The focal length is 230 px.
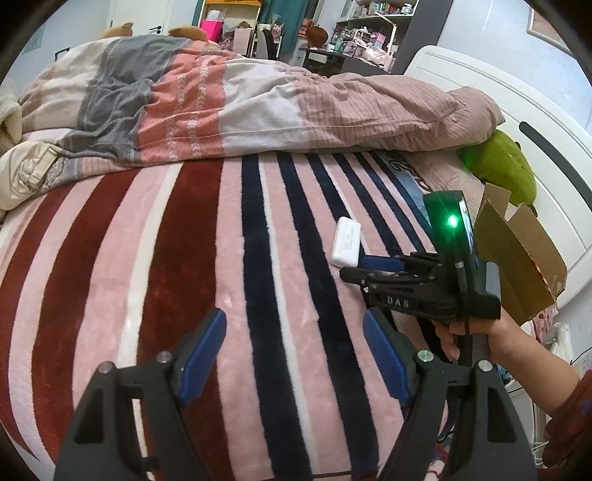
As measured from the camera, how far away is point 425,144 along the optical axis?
0.505 metres

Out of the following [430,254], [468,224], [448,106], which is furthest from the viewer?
[448,106]

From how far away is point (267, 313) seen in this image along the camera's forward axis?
0.217 metres

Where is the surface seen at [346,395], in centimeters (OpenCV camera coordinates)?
(4.8, 13.6, 17.8)

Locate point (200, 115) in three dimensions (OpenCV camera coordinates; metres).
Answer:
(-0.165, -0.236, 0.321)

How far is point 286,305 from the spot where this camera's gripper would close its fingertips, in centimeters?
10.1

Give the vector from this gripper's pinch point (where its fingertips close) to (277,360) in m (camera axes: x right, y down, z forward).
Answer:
(-0.016, 0.065, 0.058)

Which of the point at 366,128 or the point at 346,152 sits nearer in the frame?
the point at 366,128

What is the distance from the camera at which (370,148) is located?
57.3cm

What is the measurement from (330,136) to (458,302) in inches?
15.43

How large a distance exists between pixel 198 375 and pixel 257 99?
1.411ft

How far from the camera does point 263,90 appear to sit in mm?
358

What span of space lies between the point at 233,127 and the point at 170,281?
28.8 cm

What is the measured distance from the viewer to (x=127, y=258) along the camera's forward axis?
0.671ft

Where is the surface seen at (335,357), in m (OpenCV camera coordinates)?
(0.039, 0.105, 0.203)

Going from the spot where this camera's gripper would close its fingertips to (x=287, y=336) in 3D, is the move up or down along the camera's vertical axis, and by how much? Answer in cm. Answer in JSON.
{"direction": "down", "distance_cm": 4.8}

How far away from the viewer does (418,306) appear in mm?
165

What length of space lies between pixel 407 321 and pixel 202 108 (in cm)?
46.4

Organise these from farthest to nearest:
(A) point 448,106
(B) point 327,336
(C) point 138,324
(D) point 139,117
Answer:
(A) point 448,106
(D) point 139,117
(B) point 327,336
(C) point 138,324

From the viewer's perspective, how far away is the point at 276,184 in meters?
0.363

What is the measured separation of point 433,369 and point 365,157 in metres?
0.582

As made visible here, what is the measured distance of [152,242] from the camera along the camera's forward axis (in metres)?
0.228

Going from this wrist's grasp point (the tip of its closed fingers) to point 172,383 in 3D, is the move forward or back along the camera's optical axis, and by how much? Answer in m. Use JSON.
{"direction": "back", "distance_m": 0.069}

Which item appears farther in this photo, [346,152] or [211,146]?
[346,152]

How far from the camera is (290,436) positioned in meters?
0.143

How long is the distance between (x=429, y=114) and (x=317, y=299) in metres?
0.502
